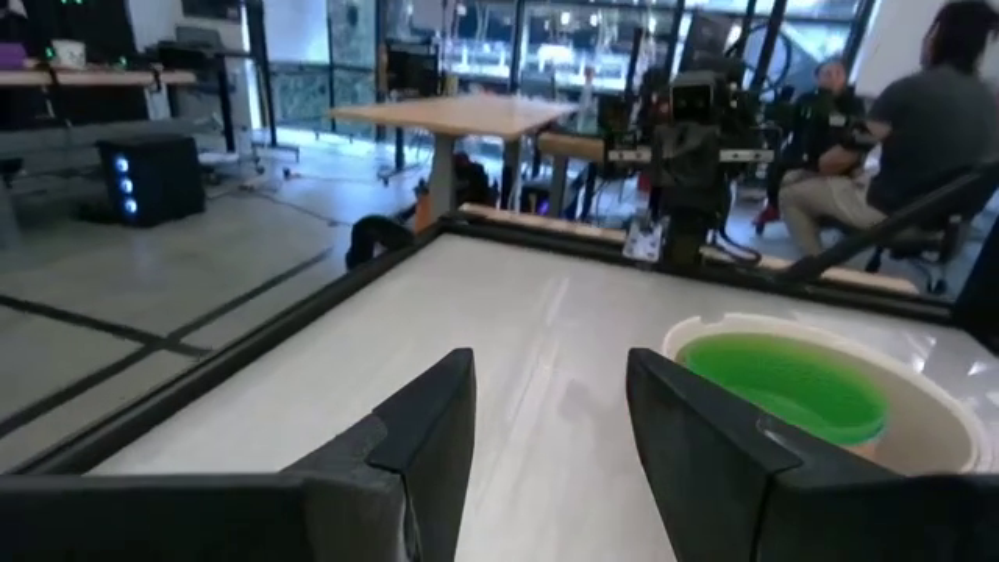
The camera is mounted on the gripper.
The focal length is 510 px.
**Please find the distance between the bright green bowl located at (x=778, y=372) and the gripper's fingertips. In cm, please. No need to be exact. Just the number.**
34

